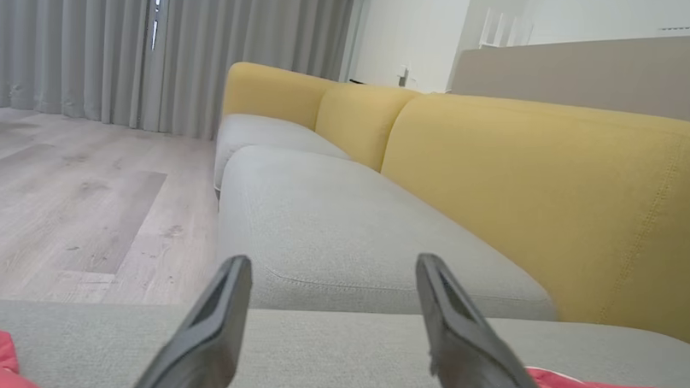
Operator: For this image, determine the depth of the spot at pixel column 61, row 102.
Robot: 3.14 m
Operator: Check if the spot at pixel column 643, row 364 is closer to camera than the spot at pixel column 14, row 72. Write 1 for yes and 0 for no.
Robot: 1
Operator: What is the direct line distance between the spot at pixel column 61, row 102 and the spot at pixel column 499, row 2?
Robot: 3.08 m
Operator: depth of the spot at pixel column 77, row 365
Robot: 0.27 m
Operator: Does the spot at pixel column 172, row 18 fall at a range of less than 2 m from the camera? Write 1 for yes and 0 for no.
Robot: 0
